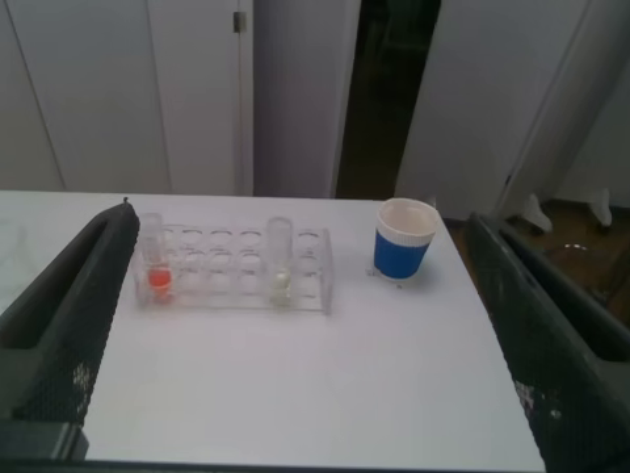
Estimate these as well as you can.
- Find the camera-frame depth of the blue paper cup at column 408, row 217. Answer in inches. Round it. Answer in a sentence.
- Relative to the camera, the blue paper cup at column 408, row 217 sits at a depth of 21 inches.
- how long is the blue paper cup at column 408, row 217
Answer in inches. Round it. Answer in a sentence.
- End to end, the blue paper cup at column 408, row 217 spans about 4 inches.
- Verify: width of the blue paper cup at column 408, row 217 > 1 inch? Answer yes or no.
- Yes
